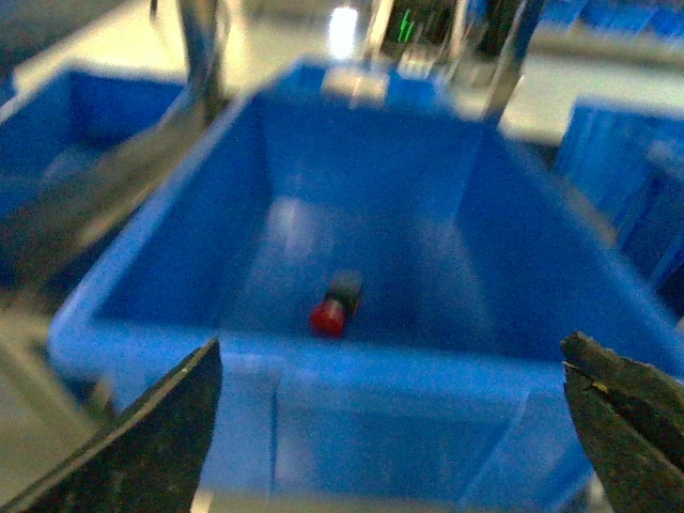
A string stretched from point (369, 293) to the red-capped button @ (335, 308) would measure 95 mm.
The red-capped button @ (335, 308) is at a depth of 449 mm.
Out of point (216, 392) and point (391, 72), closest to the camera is point (216, 392).
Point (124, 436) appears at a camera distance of 70 mm.
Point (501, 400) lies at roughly 210 mm from the camera.
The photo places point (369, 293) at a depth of 535 mm.
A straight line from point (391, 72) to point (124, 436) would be 1023 mm long.
